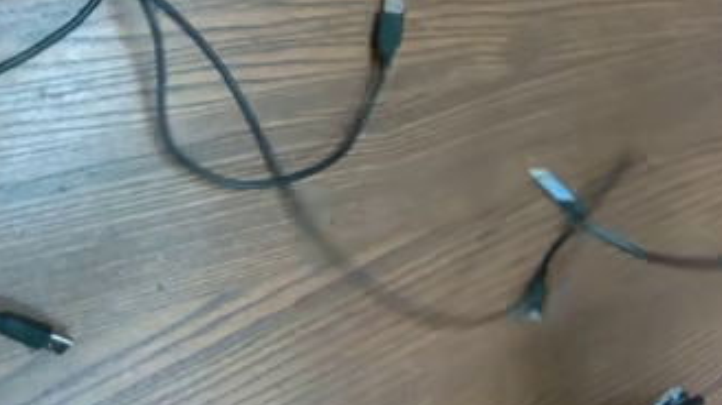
Of the two, point [509, 137] and point [146, 392], the one nearest the camera is point [146, 392].
Of the two, point [502, 362] and point [718, 100], the one nearest the camera is point [502, 362].
Of the two, point [252, 7] and point [681, 25], the one nearest the camera is point [252, 7].
Of the two, point [654, 373] and the plug at [388, 20], the one nearest the camera is the plug at [388, 20].
